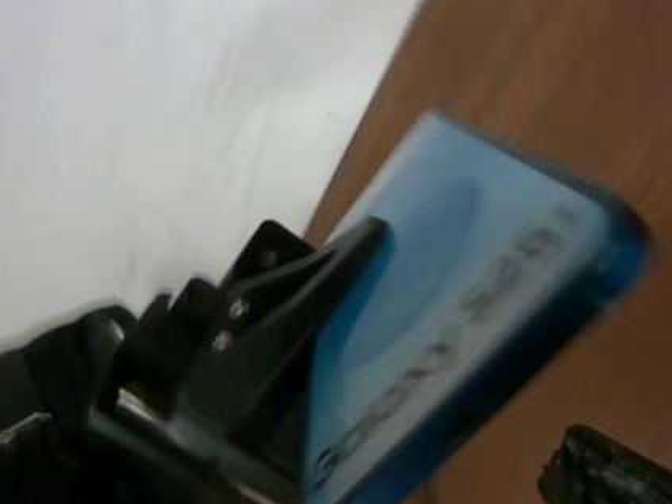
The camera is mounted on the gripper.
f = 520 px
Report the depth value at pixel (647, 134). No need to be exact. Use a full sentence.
Pixel (647, 134) is at a depth of 11 inches.
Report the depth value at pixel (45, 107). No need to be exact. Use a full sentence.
Pixel (45, 107) is at a depth of 13 inches.
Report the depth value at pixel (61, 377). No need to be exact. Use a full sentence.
Pixel (61, 377) is at a depth of 9 inches.
